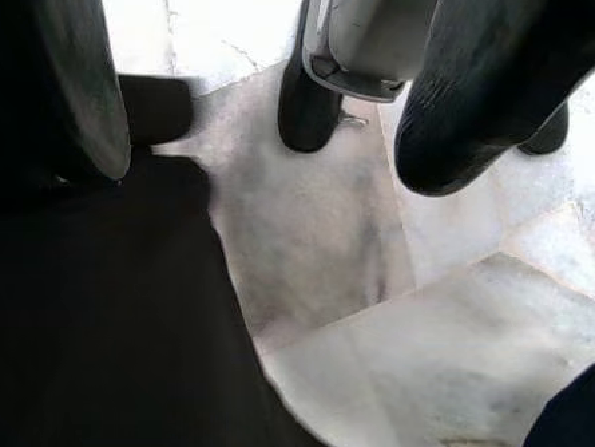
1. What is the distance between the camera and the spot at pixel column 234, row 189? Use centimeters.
Approximately 62.3 cm
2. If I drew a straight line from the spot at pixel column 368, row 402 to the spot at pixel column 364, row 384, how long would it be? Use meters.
Approximately 0.022 m
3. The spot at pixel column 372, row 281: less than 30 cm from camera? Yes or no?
No
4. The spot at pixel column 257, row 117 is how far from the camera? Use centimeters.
Approximately 62.3 cm
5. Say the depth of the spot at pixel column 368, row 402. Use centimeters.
Approximately 65.4 cm
